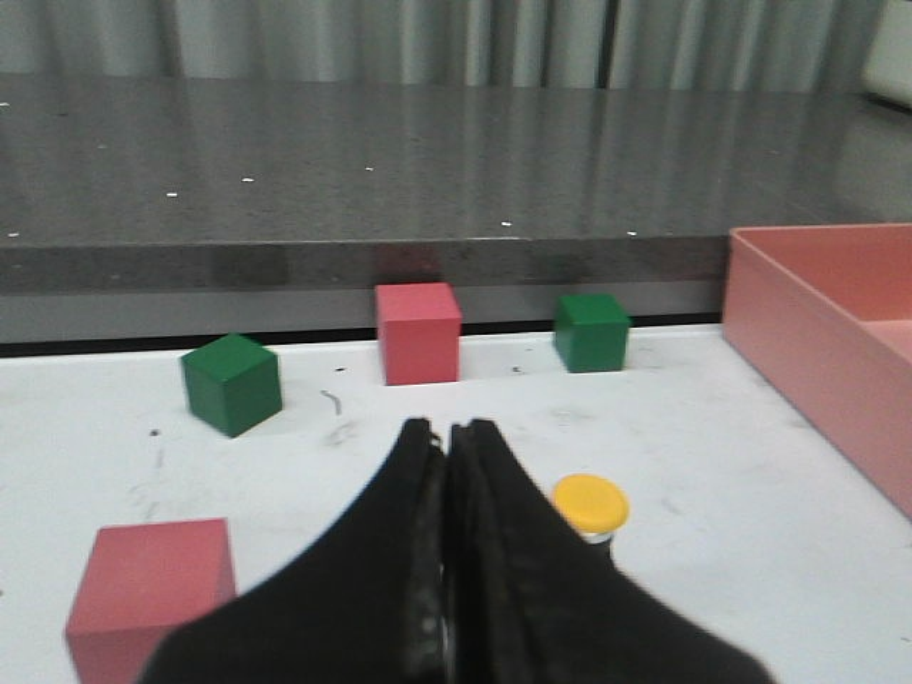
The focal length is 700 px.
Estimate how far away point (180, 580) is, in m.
0.309
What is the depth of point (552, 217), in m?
0.640
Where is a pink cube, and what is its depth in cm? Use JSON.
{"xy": [419, 317], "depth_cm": 53.1}
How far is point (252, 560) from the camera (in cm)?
39.6
